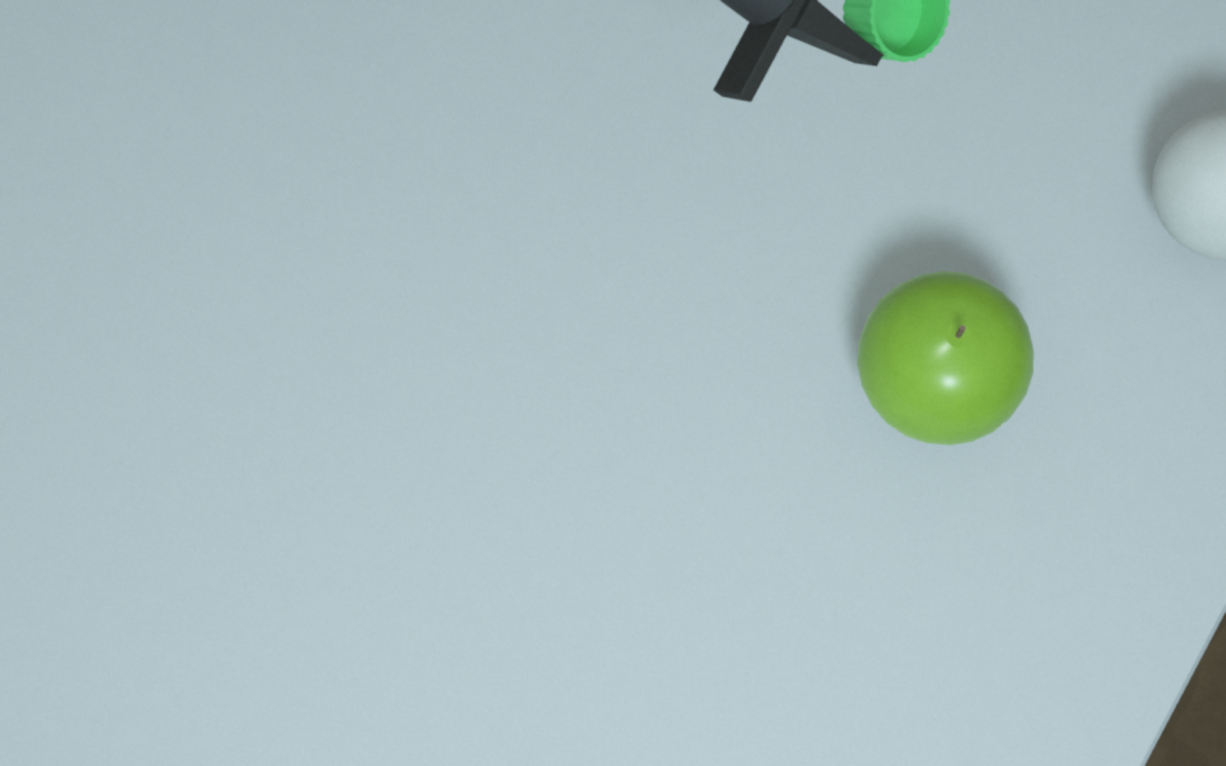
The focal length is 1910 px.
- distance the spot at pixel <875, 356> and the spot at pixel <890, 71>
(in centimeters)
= 16.3
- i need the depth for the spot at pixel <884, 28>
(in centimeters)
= 75.0
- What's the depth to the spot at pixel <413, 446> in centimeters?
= 84.1
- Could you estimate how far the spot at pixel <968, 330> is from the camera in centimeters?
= 78.2
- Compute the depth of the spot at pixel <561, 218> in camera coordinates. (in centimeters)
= 86.9
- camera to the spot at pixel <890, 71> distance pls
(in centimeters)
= 88.7
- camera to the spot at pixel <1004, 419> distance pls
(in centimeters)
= 80.1
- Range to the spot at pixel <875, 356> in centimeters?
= 79.6
